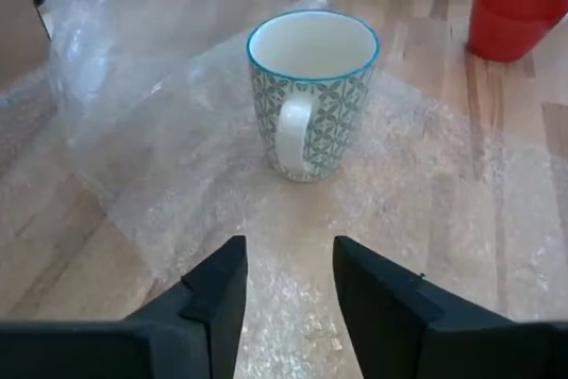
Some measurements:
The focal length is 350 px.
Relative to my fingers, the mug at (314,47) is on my right.
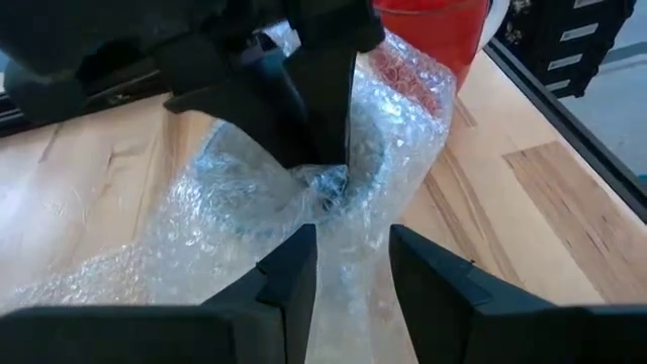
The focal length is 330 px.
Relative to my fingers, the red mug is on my right.
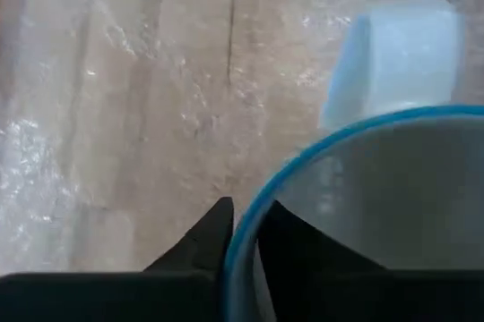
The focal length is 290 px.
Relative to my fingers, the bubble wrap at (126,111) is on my left.
